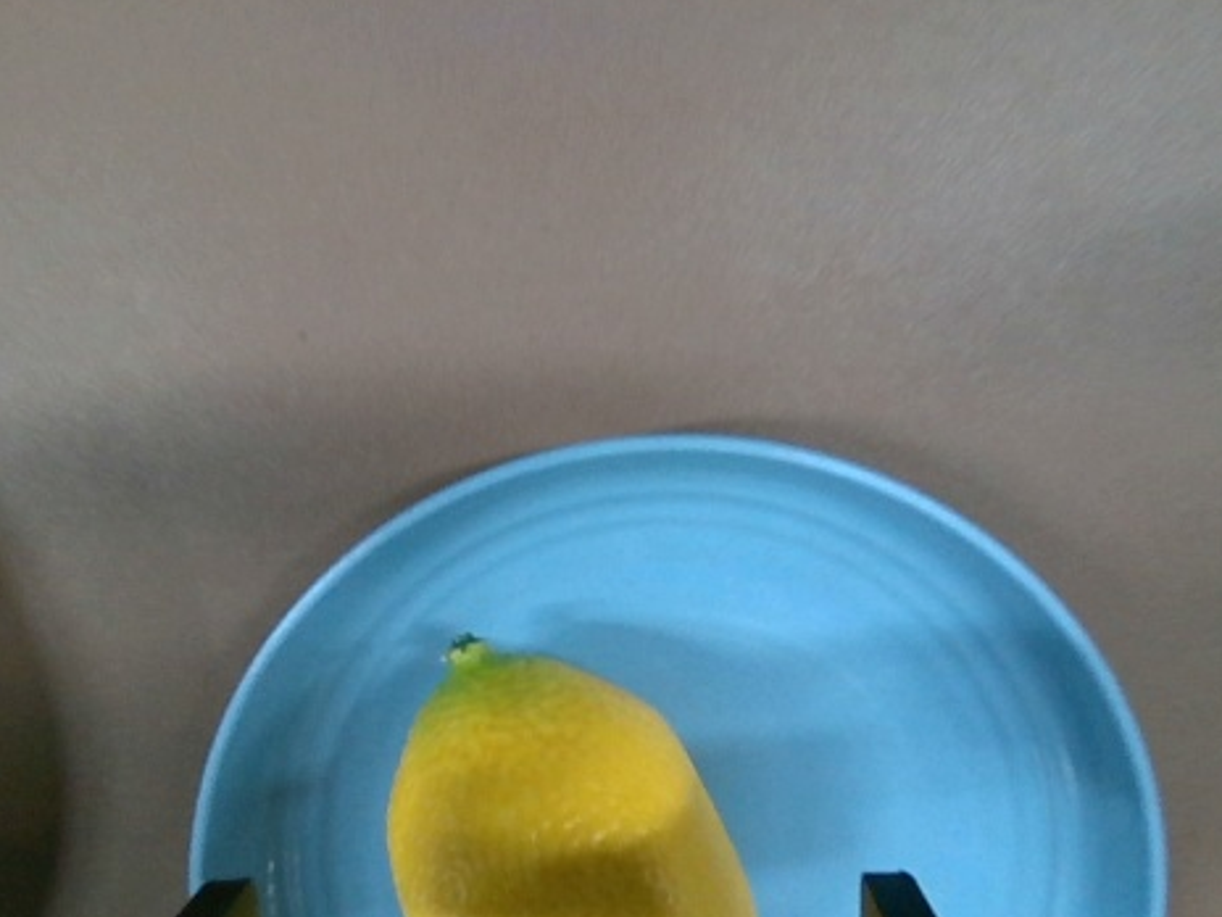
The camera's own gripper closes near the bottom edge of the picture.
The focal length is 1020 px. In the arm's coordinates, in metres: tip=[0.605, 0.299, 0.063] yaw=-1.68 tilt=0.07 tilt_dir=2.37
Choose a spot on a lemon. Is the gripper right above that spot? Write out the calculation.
Lemon: pixel (580, 915)
Going straight down, the gripper lands at: (565, 880)
Offset right in the picture ~ 0.003 m
Offset up in the picture ~ -0.006 m
Picture right, in the arm's axes = (cos(yaw), sin(yaw)) = (cos(-1.68), sin(-1.68)) = (-0.109, -0.994)
Picture up, in the arm's axes = (-sin(yaw), cos(yaw)) = (0.994, -0.109)
Move = offset right * picture right + offset up * picture up = 0.003 * (-0.109, -0.994) + (-0.006) * (0.994, -0.109) = (-0.006, -0.002) m
New position = tip + move = (0.605, 0.299) + (-0.006, -0.002) = (0.599, 0.297) m
Distance to move = sqrt((-0.006)**2 + (-0.002)**2) = 0.006 m
Lined up (within 0.02 m)? 0.006 < 0.02, so yes
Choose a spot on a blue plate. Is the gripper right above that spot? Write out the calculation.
Blue plate: pixel (883, 699)
Going straight down, the gripper lands at: (565, 880)
Offset right in the picture ~ 0.062 m
Offset up in the picture ~ 0.013 m
Picture right, in the arm's axes = (cos(yaw), sin(yaw)) = (cos(-1.68), sin(-1.68)) = (-0.109, -0.994)
Picture up, in the arm's axes = (-sin(yaw), cos(yaw)) = (0.994, -0.109)
Move = offset right * picture right + offset up * picture up = 0.062 * (-0.109, -0.994) + 0.013 * (0.994, -0.109) = (0.006, -0.063) m
New position = tip + move = (0.605, 0.299) + (0.006, -0.063) = (0.611, 0.236) m
Distance to move = sqrt(0.006**2 + (-0.063)**2) = 0.063 m
Lined up (within 0.02 m)? 0.063 >= 0.02, so no
